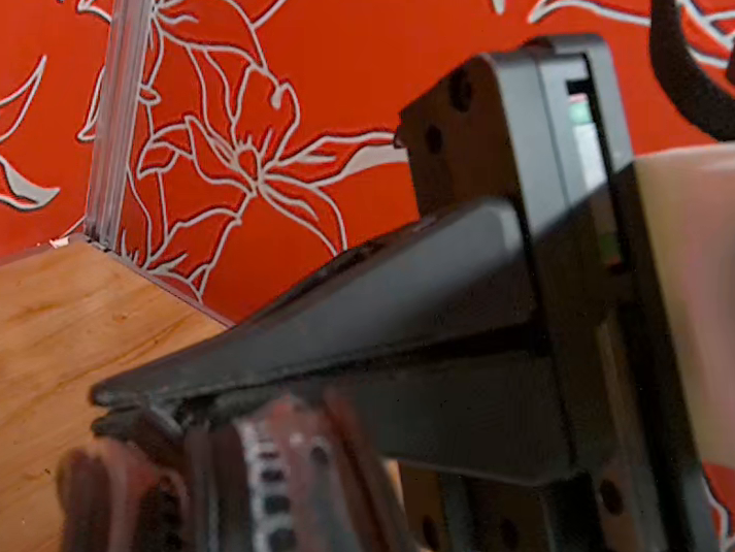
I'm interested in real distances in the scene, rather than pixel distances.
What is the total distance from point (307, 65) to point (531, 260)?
0.665 meters

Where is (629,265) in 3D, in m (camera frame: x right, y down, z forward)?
(0.044, -0.002, 0.131)

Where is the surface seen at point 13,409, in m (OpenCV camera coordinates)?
(-0.303, 0.107, 0.558)

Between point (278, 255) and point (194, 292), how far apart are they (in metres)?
0.145

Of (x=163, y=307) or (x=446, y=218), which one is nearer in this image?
(x=446, y=218)

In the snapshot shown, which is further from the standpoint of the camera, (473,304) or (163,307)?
(163,307)

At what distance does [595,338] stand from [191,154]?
77.3 cm

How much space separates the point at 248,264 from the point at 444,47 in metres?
0.332

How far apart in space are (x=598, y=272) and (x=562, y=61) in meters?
0.037

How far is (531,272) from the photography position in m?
0.133

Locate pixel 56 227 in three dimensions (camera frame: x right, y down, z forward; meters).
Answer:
(-0.406, -0.059, 0.847)

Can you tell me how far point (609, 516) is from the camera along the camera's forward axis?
141mm

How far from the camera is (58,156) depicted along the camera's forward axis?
805 mm

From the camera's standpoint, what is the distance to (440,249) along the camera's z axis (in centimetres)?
12.8

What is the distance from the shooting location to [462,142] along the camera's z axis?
0.146 meters

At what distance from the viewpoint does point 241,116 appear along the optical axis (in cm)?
80.0

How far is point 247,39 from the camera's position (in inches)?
30.45

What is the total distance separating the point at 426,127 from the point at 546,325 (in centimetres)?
5.2

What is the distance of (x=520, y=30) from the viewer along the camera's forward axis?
26.13 inches

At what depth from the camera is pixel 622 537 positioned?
0.463 ft
